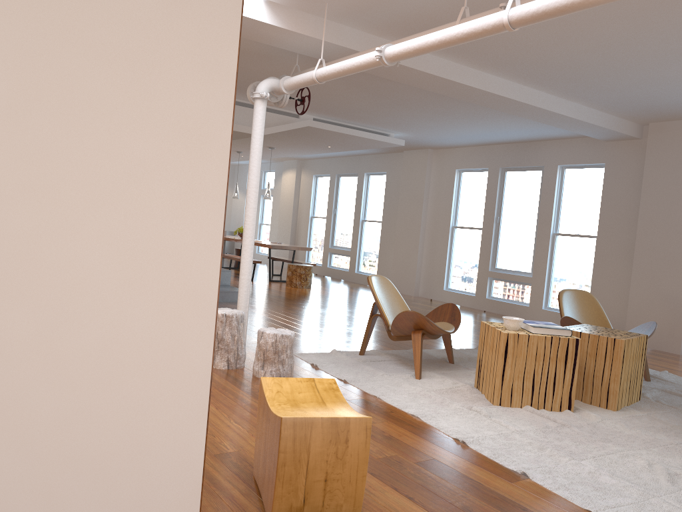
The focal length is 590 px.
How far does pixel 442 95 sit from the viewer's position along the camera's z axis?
6607mm

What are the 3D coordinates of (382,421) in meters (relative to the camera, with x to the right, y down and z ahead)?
(0.25, 0.98, 3.52)

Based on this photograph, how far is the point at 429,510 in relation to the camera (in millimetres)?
2424

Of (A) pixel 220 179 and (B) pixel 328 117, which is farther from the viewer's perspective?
(B) pixel 328 117

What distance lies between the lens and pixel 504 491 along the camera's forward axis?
268 centimetres

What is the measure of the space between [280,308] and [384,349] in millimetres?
2405

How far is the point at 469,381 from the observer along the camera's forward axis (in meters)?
4.71

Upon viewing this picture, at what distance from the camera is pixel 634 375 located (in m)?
4.42

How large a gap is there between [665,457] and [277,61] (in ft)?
15.4

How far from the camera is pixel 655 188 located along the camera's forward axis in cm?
733

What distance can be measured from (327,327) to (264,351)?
247 cm

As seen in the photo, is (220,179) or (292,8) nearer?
(220,179)

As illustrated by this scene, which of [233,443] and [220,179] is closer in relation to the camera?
[220,179]

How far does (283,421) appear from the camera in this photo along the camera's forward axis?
6.89ft

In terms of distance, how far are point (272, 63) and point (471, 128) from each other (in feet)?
11.6

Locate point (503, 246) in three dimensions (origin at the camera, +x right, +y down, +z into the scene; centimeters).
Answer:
(261, -16, 949)

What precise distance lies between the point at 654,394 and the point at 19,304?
495 centimetres

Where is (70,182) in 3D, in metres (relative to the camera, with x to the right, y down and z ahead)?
(-0.55, -0.15, 1.20)

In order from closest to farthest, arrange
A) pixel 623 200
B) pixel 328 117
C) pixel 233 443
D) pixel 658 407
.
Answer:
pixel 233 443 < pixel 658 407 < pixel 623 200 < pixel 328 117

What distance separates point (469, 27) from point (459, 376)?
9.12 feet

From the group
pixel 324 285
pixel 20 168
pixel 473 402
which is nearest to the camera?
pixel 20 168

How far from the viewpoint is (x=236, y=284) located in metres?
10.1

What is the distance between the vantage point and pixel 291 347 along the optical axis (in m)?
4.29
